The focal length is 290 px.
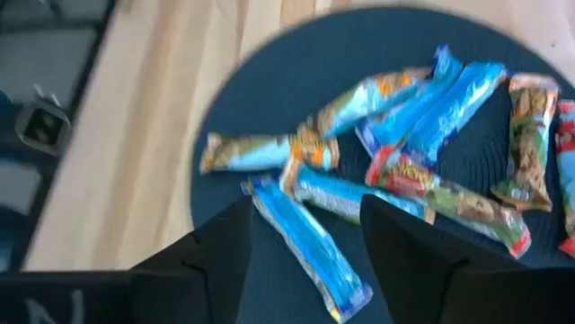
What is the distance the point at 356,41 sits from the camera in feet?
1.062

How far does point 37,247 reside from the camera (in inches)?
11.43

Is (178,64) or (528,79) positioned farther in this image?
(178,64)

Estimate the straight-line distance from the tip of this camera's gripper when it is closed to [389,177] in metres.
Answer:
0.165

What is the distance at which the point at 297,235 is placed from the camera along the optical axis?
0.243 m

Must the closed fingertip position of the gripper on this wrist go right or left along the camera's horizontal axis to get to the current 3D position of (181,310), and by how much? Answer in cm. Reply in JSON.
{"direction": "left", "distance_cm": 2.7}

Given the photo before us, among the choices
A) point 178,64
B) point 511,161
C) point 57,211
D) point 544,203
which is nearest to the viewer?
point 544,203

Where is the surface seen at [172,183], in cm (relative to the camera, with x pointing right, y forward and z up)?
(-11.5, 29.6, -2.4)

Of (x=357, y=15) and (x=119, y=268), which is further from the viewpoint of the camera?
(x=357, y=15)

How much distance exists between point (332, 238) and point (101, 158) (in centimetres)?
25.9

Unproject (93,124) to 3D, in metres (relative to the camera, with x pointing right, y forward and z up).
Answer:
(-0.221, 0.335, 0.040)

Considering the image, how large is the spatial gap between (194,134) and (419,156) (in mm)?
223

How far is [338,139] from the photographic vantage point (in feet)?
0.939

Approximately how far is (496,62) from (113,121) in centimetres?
41.5

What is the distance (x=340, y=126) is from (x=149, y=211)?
203mm

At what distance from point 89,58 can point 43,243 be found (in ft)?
0.752

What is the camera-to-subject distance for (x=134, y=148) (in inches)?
12.47

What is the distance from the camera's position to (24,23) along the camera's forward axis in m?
0.416

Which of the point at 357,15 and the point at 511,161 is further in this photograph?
the point at 357,15

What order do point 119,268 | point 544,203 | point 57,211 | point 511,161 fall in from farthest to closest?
point 57,211
point 119,268
point 511,161
point 544,203

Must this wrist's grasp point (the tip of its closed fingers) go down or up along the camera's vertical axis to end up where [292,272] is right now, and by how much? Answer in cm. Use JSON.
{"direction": "down", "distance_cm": 7.7}

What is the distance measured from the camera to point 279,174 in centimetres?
27.6

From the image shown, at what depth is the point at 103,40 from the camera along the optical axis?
1.254ft

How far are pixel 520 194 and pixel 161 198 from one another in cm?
31.6

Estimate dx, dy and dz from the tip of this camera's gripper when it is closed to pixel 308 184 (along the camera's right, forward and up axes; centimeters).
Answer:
(0.9, 14.1, -0.3)

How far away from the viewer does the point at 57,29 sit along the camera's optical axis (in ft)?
1.317

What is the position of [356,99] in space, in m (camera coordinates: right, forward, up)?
(0.066, 0.273, 0.056)
